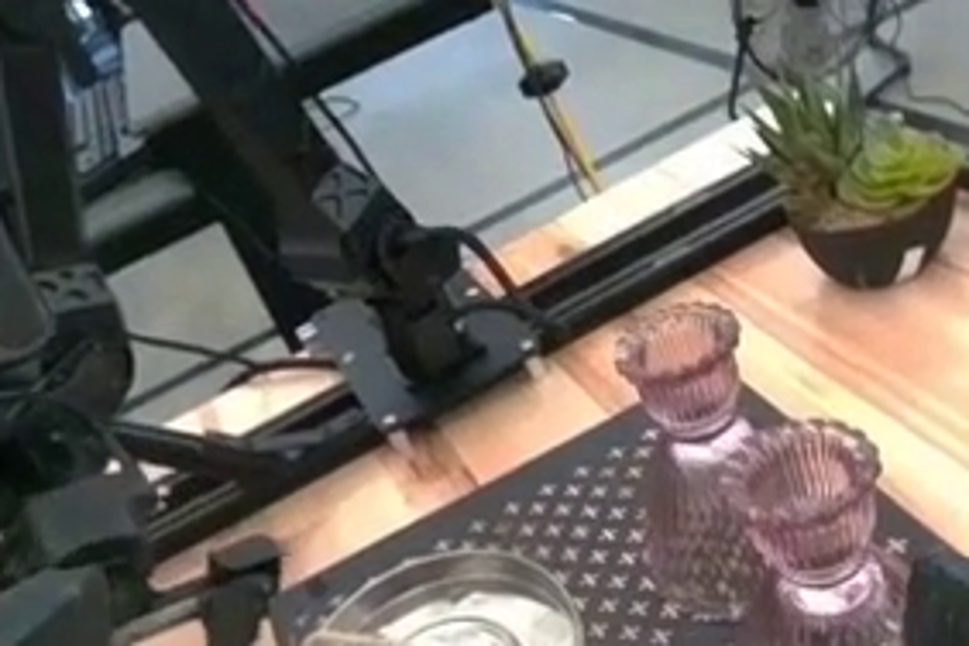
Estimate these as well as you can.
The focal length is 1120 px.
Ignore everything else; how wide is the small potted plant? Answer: 96 millimetres
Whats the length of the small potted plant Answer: 134 millimetres
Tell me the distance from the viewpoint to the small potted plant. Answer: 677 millimetres
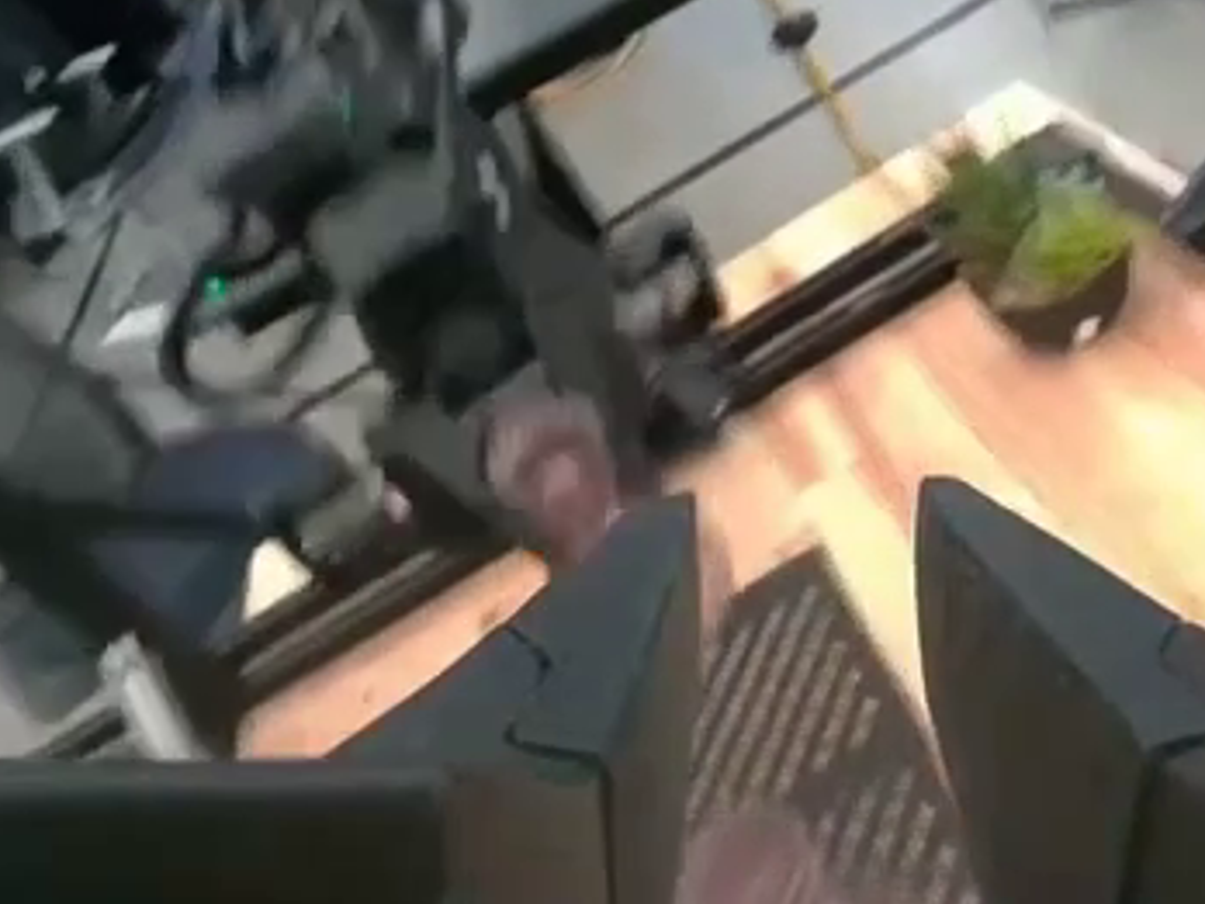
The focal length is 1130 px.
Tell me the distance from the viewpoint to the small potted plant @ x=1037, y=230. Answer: 674 millimetres
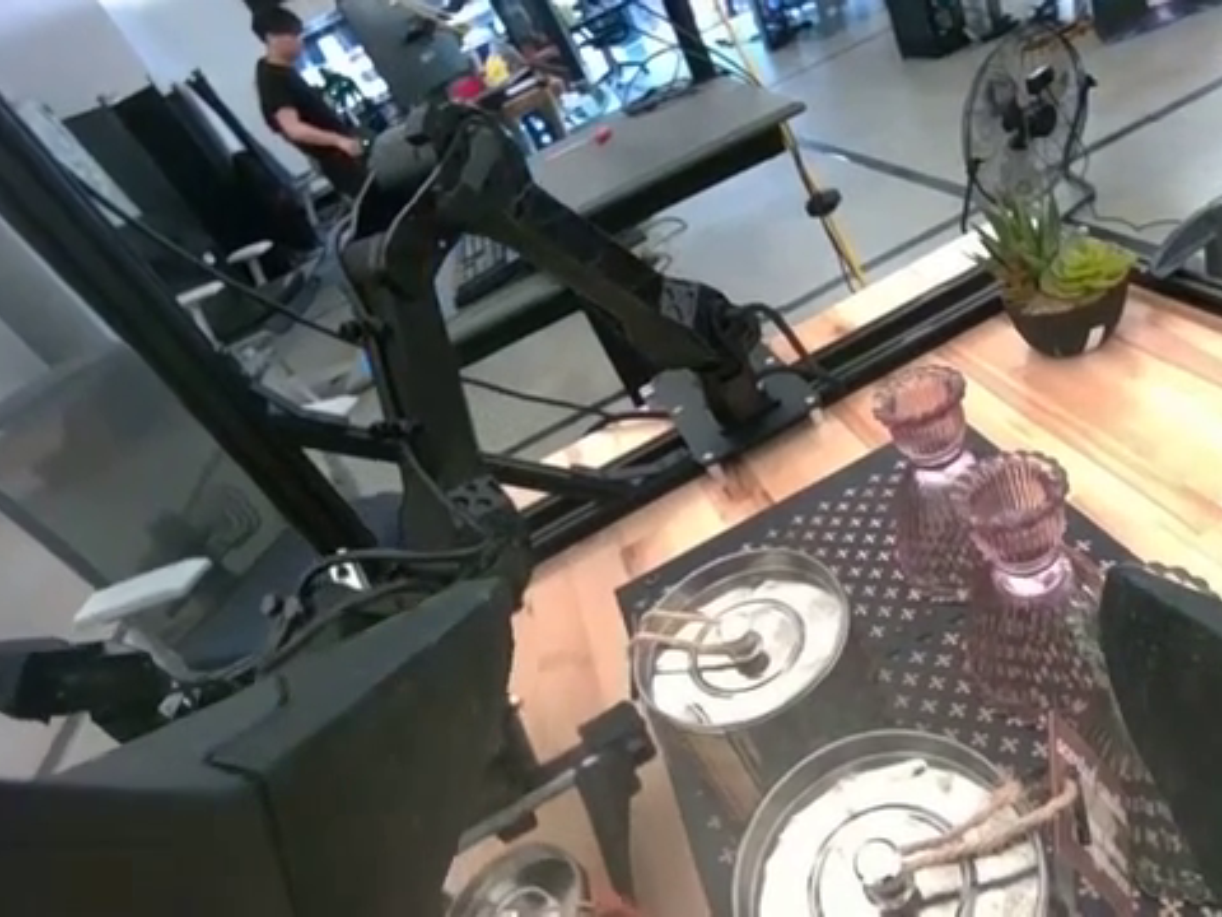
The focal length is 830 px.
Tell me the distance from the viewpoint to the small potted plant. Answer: 676 millimetres
